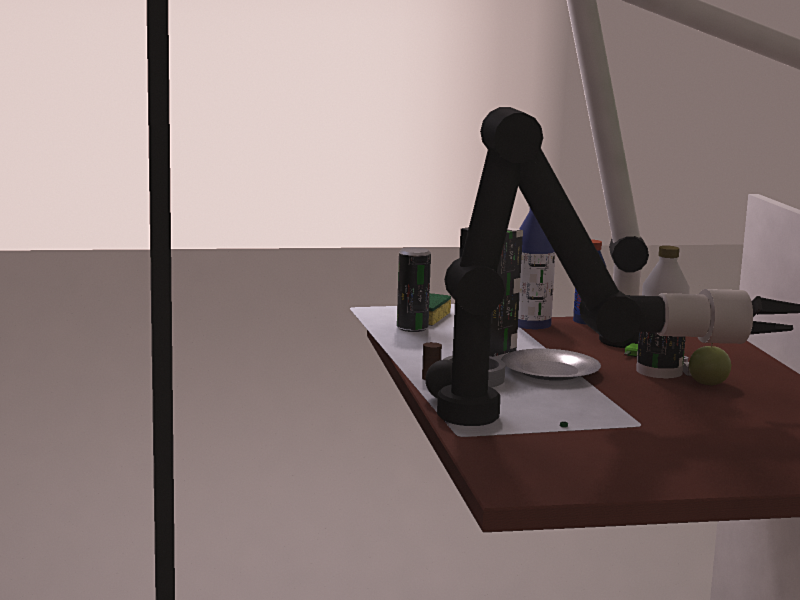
Depth of the plate at (551, 363) from the viewer? Use metres. No need to be exact. Answer: ~2.0 meters
Depth of the can at (413, 289) from the viewer? Use metres. No need to be exact. Answer: ~2.2 meters
Depth of the cylinder at (430, 356) from the viewer? Use metres. No need to be exact. Answer: ~1.9 meters
Depth of the bottle at (535, 276) from the viewer? Use metres. No need to be exact. Answer: ~2.2 meters
Depth of point (302, 357) from the viewer? Use metres. No need to be exact. Answer: ~4.7 meters
Depth of point (161, 160) from the viewer? Use metres. No need to be exact. Answer: ~1.3 meters
Need the closer of point (540, 328) and point (498, 404) to the camera. Answer: point (498, 404)
